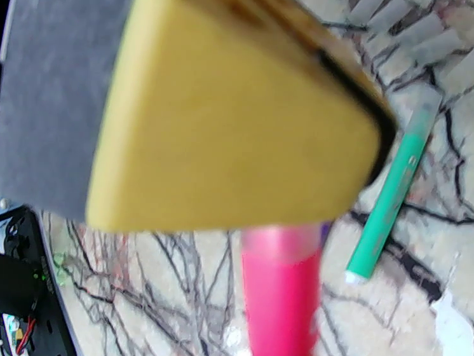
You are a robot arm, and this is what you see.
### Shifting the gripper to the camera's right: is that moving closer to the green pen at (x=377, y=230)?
yes

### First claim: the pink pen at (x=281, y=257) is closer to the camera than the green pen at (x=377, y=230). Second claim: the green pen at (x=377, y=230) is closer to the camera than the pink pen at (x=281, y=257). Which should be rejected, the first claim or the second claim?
the second claim

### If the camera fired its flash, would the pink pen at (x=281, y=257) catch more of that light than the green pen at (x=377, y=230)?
yes

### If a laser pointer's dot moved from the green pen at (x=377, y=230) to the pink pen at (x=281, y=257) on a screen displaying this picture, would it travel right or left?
left

